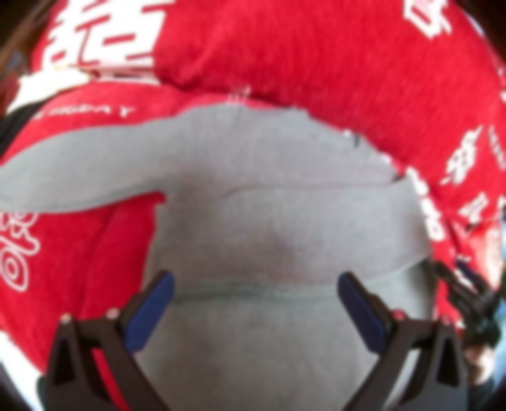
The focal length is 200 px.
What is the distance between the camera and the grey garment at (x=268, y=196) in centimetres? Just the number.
19.6

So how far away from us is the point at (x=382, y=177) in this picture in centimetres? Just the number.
29.2

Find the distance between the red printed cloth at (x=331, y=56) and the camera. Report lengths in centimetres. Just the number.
20.2

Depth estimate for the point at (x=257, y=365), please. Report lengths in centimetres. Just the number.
12.2

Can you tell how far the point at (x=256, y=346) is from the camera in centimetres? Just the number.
12.9

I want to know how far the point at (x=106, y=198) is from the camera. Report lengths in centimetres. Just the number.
15.0

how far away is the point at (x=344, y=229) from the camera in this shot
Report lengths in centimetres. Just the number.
20.6

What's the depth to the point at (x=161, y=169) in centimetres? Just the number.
17.6

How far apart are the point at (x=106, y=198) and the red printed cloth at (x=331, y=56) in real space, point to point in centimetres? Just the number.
34.6

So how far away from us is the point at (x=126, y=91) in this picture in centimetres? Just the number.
24.2

